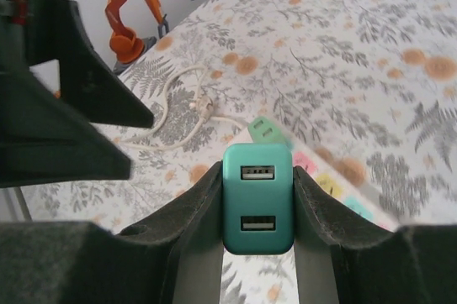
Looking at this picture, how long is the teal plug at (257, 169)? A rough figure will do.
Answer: About 4 centimeters.
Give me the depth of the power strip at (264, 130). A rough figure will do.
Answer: About 38 centimeters.
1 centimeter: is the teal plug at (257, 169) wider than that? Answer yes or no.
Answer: Yes.
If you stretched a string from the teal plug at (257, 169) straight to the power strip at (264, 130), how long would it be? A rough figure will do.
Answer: About 26 centimeters.
